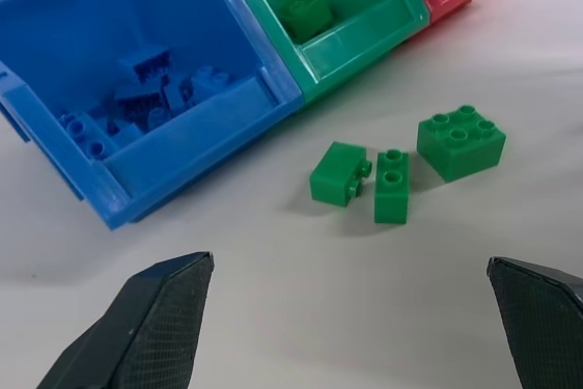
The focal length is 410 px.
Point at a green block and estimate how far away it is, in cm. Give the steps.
Pixel: (462, 143)
Edges: (422, 155), (497, 129)
Size in the image = sqrt((497 - 422)^2 + (155 - 129)^2) = 79 px
Actual size ≈ 3.9 cm
Distance from the camera = focal length * actual size / size in the image = 410 * 3.9 / 79 = 20.2 cm
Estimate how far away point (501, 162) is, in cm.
21.3
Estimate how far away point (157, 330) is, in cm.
6.9
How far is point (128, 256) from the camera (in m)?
0.20
